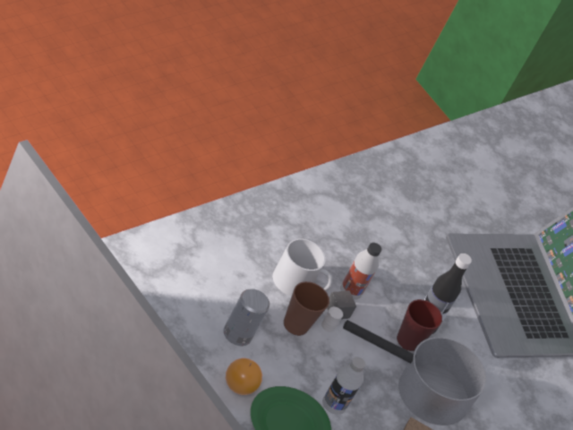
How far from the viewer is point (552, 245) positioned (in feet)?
18.296

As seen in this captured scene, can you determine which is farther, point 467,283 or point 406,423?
point 467,283

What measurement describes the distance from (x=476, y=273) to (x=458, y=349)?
1.053 ft

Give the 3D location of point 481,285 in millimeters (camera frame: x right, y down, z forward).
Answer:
(445, 161, 5447)

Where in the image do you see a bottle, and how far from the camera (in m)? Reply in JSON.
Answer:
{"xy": [344, 387], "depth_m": 4.993}

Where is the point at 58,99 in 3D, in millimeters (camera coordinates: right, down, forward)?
(-616, -311, 6447)

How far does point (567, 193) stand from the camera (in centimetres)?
577.5

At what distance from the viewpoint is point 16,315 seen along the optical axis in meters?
4.837

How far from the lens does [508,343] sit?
535.3 cm

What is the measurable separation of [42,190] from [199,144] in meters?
1.901

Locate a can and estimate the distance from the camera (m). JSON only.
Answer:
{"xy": [246, 317], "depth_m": 5.018}

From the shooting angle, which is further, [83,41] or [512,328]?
[83,41]

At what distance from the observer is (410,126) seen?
6864 mm

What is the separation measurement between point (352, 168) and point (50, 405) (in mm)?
1094

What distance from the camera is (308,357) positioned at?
5.135 meters

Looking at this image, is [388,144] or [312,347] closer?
[312,347]

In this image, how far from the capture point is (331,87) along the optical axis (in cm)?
686.0

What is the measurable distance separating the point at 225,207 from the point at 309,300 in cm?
32.8

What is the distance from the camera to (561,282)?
5.523m
